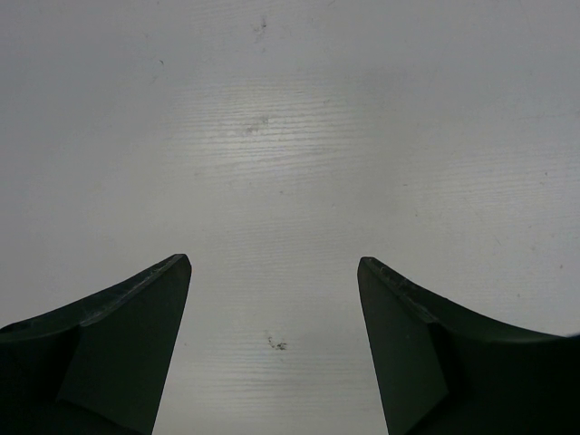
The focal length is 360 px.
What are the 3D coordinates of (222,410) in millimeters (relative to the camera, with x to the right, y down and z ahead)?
(-55, 161, 301)

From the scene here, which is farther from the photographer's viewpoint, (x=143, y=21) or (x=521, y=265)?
(x=143, y=21)

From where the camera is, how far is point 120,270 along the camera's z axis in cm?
31.1

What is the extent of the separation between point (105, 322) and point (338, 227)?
0.746ft

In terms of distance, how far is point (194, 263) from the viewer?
304 millimetres

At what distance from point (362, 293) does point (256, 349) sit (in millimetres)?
181

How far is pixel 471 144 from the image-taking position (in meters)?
0.282

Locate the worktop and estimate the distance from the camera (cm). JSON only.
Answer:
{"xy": [290, 136], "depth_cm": 29.7}

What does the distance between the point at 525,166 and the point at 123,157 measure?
335mm

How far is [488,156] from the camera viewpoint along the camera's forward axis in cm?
28.0

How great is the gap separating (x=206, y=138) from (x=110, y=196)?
101 millimetres

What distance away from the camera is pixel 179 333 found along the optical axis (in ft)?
1.003

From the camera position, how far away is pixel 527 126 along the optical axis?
278mm

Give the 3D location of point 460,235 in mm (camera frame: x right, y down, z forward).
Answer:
(140, 10, 282)

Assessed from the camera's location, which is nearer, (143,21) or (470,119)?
(470,119)

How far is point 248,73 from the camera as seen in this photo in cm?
30.1

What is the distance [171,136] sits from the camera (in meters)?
0.307
